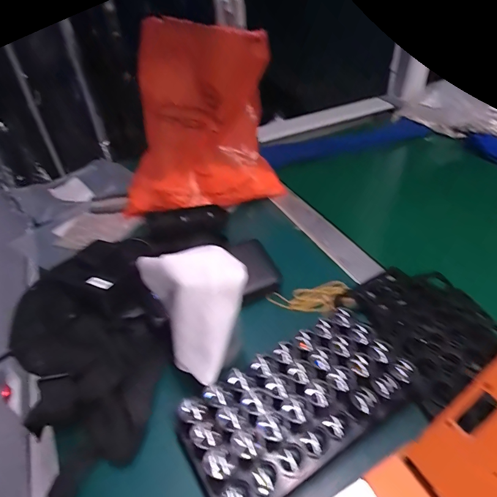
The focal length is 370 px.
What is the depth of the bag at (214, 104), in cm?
51.6
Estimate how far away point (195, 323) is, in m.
0.293
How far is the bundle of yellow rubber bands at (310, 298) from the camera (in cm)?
43.5
